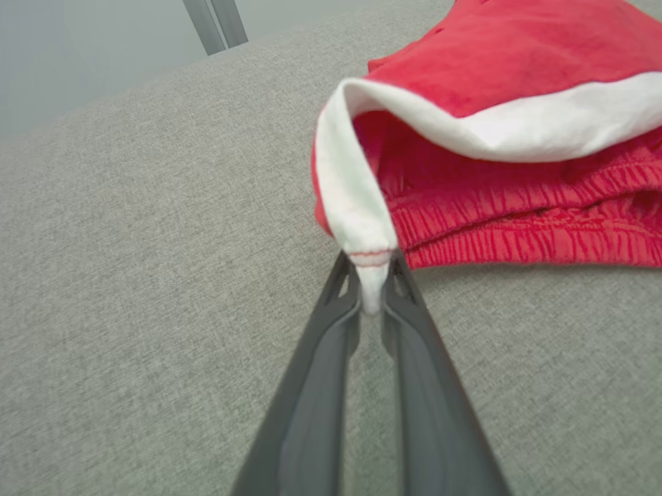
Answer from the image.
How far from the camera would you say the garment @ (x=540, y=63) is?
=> 11.9 cm
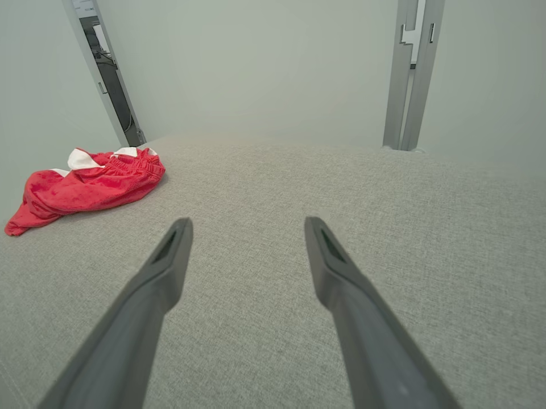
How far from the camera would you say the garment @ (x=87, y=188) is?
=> 35.5 cm
